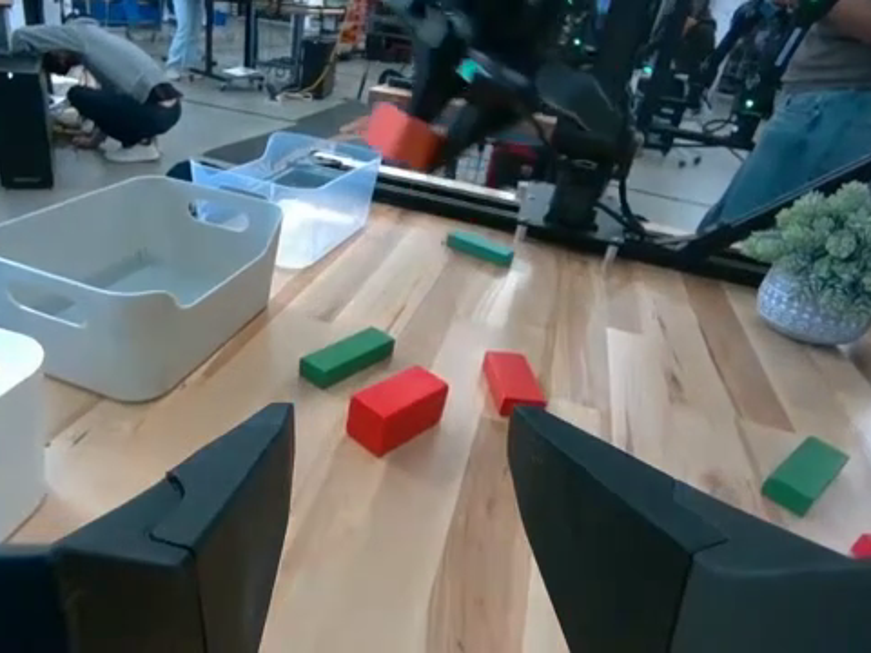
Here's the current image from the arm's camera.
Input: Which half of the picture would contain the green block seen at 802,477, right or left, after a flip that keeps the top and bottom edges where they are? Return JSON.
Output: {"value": "left"}
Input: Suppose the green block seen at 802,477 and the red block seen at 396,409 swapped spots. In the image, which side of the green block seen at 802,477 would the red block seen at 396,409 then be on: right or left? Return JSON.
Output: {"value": "right"}
